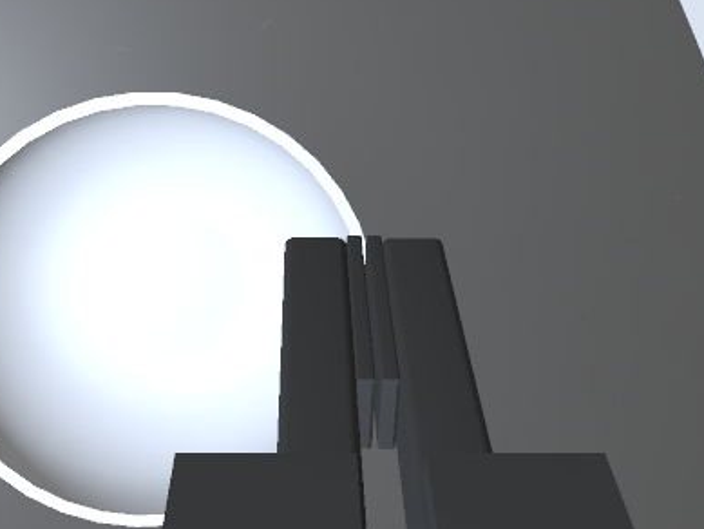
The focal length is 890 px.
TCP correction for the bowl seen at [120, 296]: 2.4 inches to the left / 2.4 inches down
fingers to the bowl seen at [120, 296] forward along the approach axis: 2.9 inches
